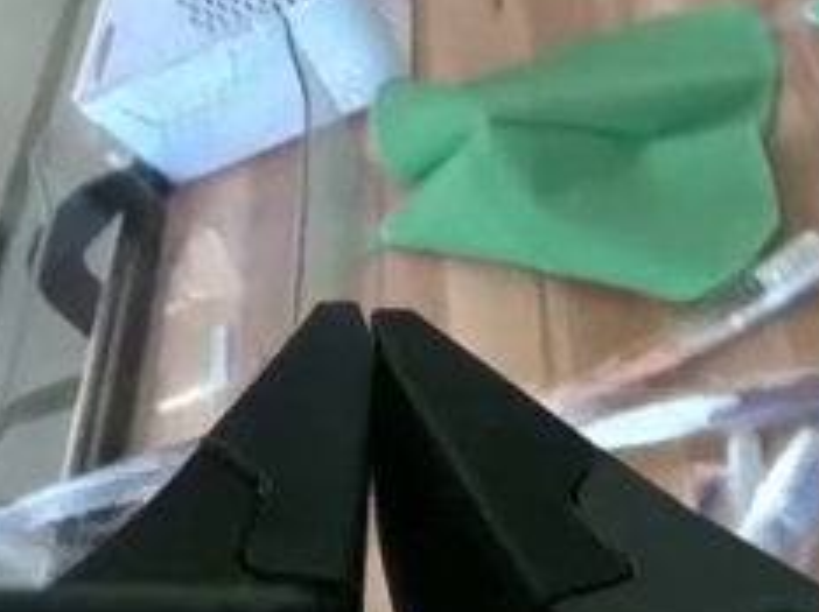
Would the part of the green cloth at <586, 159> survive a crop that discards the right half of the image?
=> no
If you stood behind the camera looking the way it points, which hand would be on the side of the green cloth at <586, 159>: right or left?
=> right
